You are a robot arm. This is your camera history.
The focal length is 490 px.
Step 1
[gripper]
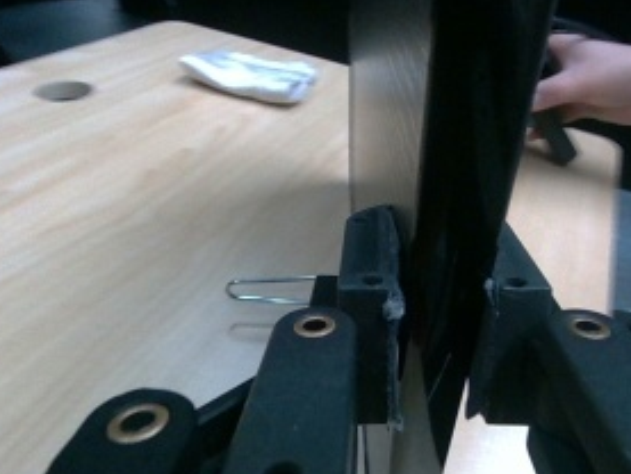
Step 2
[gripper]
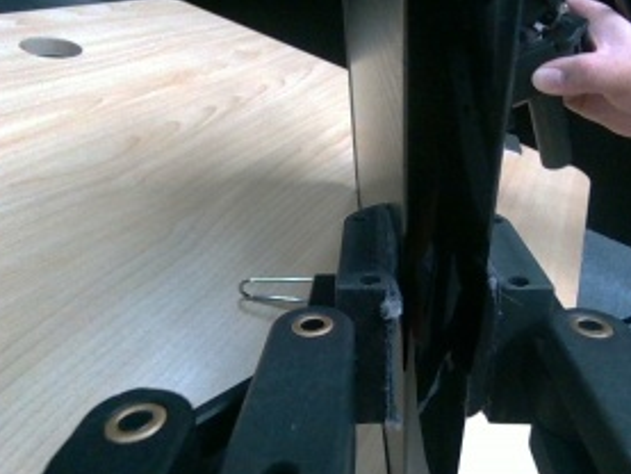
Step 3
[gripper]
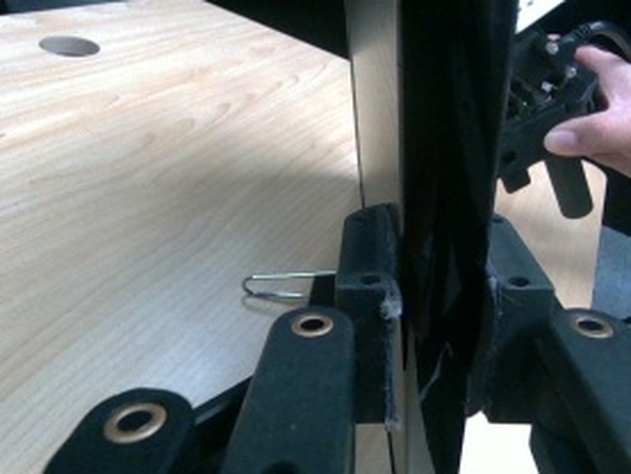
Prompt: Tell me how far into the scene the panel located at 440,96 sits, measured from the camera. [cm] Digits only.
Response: 6.2

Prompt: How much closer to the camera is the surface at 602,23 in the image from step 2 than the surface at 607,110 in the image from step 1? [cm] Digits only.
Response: 8.5

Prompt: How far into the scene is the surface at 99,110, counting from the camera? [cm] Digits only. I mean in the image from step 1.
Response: 47.6

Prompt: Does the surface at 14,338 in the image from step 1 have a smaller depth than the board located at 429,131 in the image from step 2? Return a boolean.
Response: false

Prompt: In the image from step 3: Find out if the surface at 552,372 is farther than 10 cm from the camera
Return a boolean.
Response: false

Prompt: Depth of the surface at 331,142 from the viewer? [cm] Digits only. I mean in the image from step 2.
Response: 45.5

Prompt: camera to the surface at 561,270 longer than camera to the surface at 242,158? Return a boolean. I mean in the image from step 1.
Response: false

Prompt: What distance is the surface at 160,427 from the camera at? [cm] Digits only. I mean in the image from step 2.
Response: 6.0

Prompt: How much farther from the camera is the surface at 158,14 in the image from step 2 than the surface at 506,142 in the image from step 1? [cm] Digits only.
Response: 56.0

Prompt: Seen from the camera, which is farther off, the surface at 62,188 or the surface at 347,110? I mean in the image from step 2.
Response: surface at 347,110

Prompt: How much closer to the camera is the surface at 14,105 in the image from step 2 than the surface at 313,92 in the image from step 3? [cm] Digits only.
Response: 12.7

